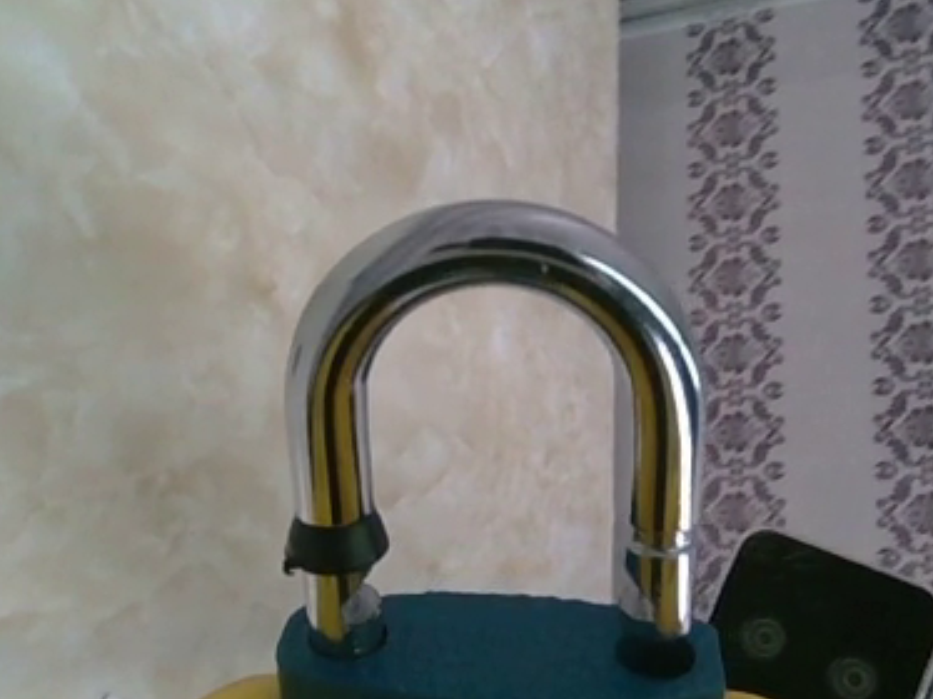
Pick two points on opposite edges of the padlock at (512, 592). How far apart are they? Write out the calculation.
True size: about 3.0 cm
Edges: (308, 592), (689, 592)
Size in pixels = 689 - 308 = 381 px
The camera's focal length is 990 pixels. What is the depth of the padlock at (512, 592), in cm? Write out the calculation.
Distance from the camera = focal length * true size / size in pixels = 990 * 3.0 / 381 = 7.8 cm
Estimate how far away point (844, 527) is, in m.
0.689
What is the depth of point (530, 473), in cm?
57.0
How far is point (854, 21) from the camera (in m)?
0.739
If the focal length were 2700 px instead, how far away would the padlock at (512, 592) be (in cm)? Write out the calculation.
Distance from the camera = focal length * true size / size in pixels = 2700 * 3.0 / 381 = 21.3 cm
